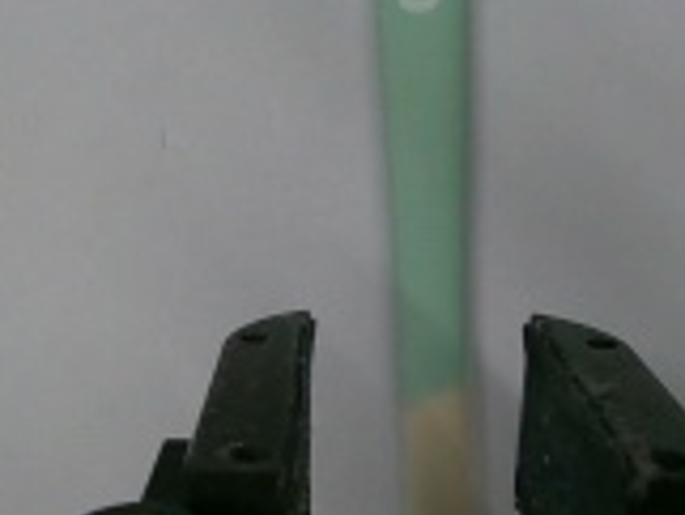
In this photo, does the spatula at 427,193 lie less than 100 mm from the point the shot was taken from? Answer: no
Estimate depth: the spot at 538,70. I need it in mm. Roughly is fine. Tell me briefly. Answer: Depth: 160 mm.
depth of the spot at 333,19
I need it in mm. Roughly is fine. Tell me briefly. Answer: 165 mm from the camera.
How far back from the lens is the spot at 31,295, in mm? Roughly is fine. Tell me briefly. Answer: Approximately 156 mm.
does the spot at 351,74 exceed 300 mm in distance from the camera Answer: no
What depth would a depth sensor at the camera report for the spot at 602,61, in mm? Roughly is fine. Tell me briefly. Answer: Estimated at 159 mm.
